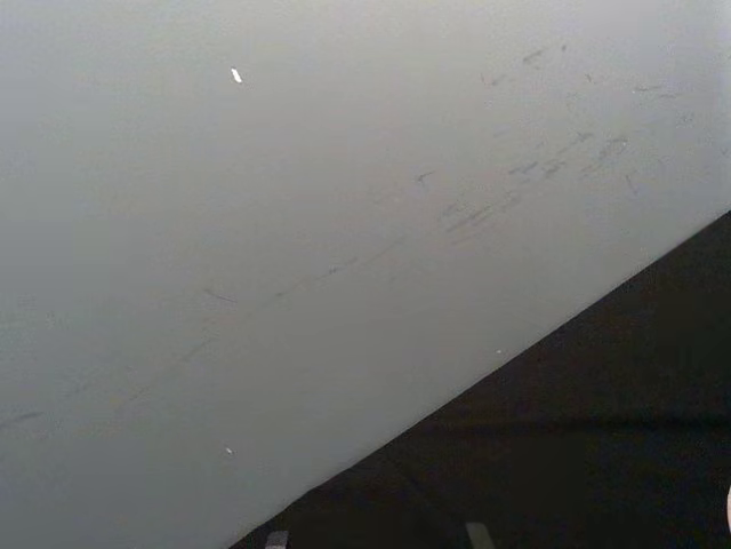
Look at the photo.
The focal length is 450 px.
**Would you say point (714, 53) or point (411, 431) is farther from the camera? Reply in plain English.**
That's point (714, 53).

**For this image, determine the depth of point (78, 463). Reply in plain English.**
I'd estimate 338 mm.

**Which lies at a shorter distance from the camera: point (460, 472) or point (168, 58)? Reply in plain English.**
Point (460, 472).

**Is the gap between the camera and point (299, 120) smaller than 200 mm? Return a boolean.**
False

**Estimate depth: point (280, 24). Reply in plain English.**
That's 352 mm.

